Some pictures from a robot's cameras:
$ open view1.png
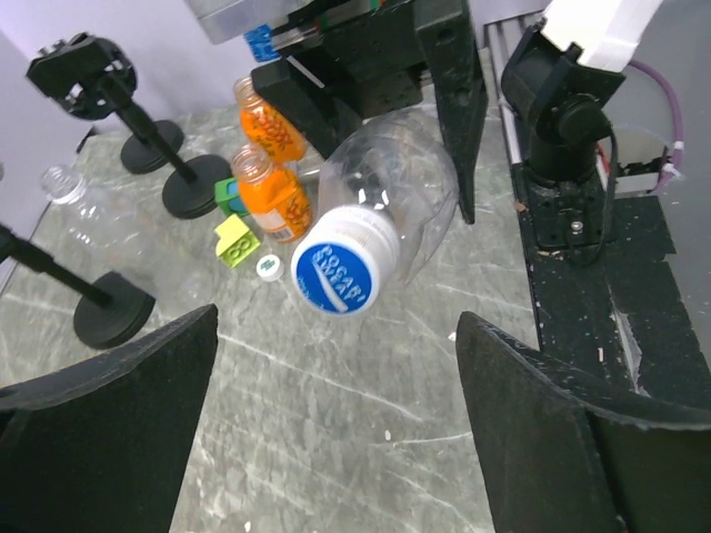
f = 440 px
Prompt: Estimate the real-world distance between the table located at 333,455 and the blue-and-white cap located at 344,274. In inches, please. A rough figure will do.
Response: 12

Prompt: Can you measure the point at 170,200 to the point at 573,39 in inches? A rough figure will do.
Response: 20

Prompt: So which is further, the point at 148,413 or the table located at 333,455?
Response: table located at 333,455

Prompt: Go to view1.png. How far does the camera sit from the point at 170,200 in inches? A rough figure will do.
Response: 24

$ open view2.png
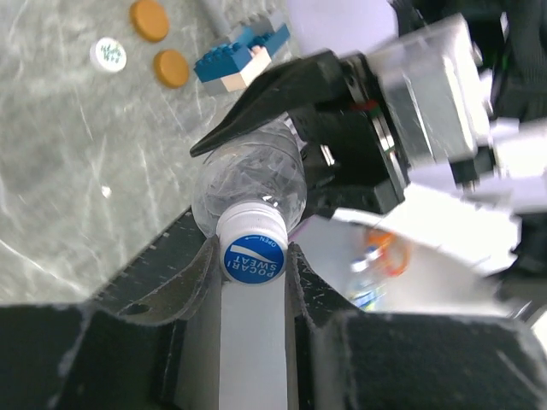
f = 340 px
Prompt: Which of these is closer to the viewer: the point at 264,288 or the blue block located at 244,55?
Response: point at 264,288

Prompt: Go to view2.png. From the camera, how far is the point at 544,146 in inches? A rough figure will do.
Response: 5

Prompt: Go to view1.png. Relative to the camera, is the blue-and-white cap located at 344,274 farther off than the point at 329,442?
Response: no

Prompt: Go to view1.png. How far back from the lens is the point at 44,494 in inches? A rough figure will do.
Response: 3

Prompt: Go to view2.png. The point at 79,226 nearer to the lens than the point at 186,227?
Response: yes

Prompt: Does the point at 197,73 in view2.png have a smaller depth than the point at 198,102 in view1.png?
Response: yes

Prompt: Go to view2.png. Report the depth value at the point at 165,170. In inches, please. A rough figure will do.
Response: 15

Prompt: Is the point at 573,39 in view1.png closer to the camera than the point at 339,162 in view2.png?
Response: no

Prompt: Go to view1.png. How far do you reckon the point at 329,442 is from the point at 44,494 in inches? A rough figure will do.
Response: 13

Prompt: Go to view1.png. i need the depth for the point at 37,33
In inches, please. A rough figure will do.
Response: 26

